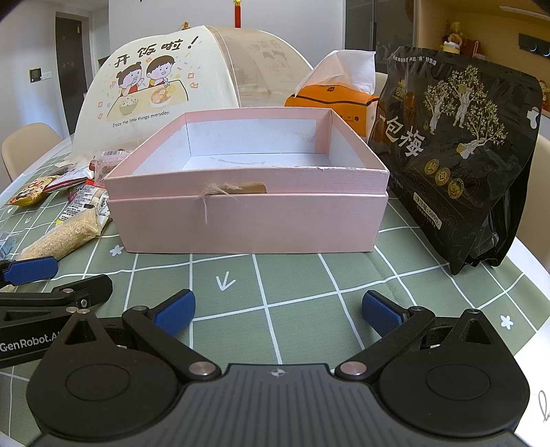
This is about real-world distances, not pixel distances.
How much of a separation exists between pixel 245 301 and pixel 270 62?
61.1 centimetres

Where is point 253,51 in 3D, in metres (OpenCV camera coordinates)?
(-0.066, -0.455, 0.522)

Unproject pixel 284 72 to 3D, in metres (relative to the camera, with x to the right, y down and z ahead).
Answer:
(0.011, -0.405, 0.557)

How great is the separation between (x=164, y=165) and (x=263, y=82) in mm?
451

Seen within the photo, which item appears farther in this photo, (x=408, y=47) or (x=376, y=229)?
(x=408, y=47)

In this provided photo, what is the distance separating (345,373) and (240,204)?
12.3cm

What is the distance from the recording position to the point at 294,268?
17.3cm

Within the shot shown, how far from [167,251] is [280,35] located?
77.04 inches

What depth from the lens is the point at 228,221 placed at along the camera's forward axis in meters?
0.165

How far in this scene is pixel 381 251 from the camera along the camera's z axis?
18.5 centimetres

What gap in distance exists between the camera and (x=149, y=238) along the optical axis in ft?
0.569

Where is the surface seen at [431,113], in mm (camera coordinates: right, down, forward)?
(138, -109, 185)

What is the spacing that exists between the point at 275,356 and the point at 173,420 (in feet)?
0.302

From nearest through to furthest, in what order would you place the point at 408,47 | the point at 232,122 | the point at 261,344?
the point at 261,344
the point at 408,47
the point at 232,122

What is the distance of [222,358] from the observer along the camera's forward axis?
0.396ft

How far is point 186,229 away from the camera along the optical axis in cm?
16.9

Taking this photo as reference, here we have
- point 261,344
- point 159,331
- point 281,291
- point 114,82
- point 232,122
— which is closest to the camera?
point 159,331

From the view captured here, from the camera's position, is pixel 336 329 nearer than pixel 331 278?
Yes

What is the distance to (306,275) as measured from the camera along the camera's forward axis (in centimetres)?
16.8

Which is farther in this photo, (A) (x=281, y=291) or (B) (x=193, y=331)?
(A) (x=281, y=291)

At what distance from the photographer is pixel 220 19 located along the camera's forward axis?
1312mm

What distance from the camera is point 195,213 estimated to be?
0.160 m

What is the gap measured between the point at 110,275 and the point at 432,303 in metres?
0.233
